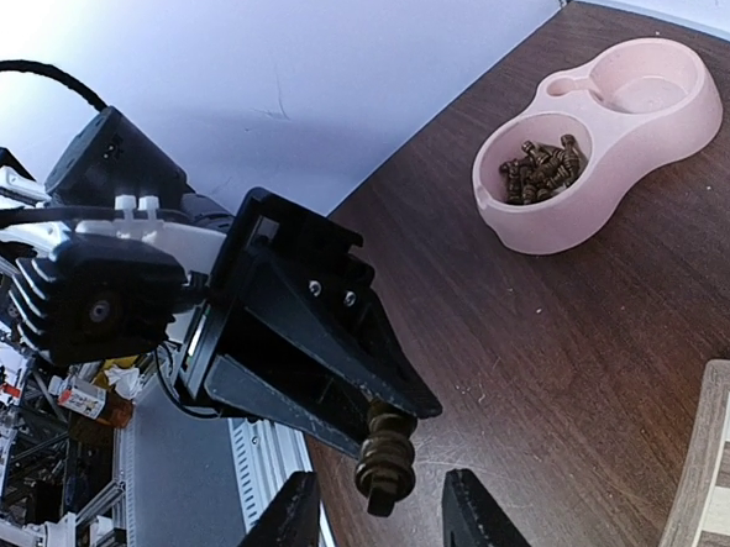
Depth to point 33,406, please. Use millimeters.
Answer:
2703
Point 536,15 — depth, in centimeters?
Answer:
59.8
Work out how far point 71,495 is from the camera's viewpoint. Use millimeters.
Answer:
2253
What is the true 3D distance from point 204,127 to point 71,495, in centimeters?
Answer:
315.5
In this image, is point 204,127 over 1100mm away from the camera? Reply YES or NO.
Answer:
NO
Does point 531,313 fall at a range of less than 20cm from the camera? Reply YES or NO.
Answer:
NO
